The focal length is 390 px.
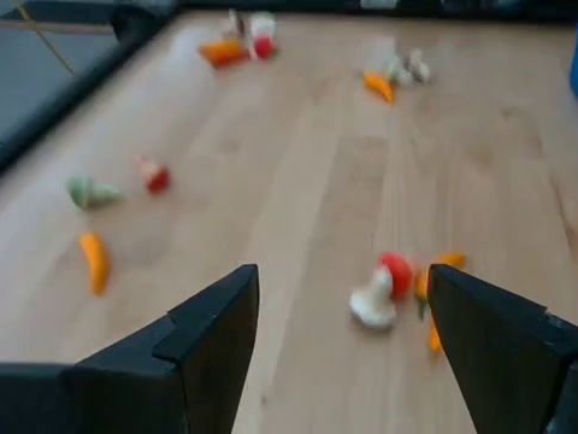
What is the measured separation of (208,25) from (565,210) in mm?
529

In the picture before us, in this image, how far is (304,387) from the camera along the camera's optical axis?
0.736ft

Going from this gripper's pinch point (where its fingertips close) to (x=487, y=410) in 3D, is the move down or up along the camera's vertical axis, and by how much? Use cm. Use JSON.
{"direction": "down", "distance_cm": 1.9}

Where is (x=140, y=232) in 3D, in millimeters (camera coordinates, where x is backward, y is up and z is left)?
(-319, -12, 119)

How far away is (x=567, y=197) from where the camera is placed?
0.304m

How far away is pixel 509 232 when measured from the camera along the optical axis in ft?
0.938

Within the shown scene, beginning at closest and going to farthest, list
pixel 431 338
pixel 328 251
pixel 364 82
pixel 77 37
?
pixel 431 338, pixel 328 251, pixel 364 82, pixel 77 37

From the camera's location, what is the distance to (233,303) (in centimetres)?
8.2

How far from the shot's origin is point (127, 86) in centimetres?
48.3

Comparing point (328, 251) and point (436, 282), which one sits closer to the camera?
point (436, 282)

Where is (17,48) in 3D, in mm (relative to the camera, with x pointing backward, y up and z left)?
(-2654, 1106, 1785)

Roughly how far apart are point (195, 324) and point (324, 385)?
175mm

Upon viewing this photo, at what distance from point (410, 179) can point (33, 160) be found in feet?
1.192

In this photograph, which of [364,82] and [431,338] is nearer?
[431,338]

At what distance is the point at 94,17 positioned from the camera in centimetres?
282.5

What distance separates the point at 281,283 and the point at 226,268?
1.69 inches

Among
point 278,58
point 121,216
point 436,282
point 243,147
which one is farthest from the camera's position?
point 278,58

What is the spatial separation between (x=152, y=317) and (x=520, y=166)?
1.057 ft

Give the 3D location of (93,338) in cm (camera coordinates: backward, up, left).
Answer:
(-25.9, -7.9, 12.7)

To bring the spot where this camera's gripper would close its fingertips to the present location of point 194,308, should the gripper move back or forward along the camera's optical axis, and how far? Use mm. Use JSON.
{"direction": "back", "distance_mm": 29}

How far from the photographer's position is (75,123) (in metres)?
0.437

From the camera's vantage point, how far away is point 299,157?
0.366 meters

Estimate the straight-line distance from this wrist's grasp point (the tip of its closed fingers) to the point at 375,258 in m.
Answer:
0.179

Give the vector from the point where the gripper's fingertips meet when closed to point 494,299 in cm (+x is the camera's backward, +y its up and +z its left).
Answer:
(3.0, 0.3, -2.7)

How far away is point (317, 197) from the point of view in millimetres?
329

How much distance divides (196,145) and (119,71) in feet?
0.683

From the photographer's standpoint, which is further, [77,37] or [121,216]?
[77,37]
